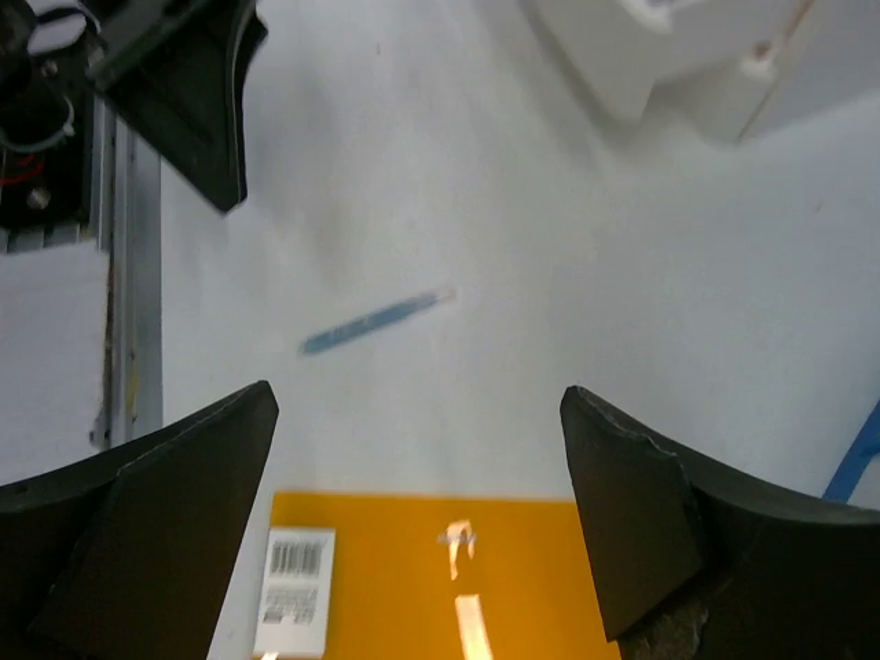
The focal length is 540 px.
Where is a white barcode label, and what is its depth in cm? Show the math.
Location: (294, 598)
Opposite edges: (262, 589), (329, 596)
Apparent size = √((329 - 262)² + (596 - 589)²) = 67 px
Actual size ≈ 4.1 cm
Distance from the camera = focal length · actual size / apparent size = 540 · 4.1 / 67 = 33.0 cm
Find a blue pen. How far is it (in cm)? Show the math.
Location: (402, 310)
Opposite edges: (300, 350), (454, 290)
Apparent size = √((454 - 300)² + (350 - 290)²) = 165 px
Actual size ≈ 12.3 cm
Distance from the camera = focal length · actual size / apparent size = 540 · 12.3 / 165 = 40.3 cm
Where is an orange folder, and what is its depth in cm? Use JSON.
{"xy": [444, 578], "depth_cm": 33.5}
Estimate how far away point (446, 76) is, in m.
0.492
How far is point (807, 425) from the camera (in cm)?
36.7
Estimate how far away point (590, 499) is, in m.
0.125
